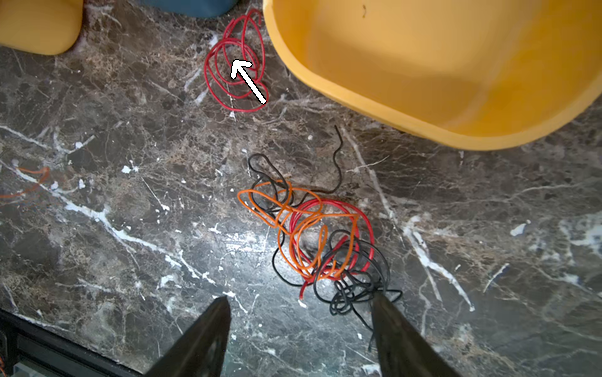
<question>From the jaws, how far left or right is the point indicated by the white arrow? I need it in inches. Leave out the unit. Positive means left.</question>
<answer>2.1</answer>
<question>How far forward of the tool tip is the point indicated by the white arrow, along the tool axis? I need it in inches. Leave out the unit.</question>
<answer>5.8</answer>
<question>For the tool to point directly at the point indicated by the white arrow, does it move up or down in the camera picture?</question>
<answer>up</answer>
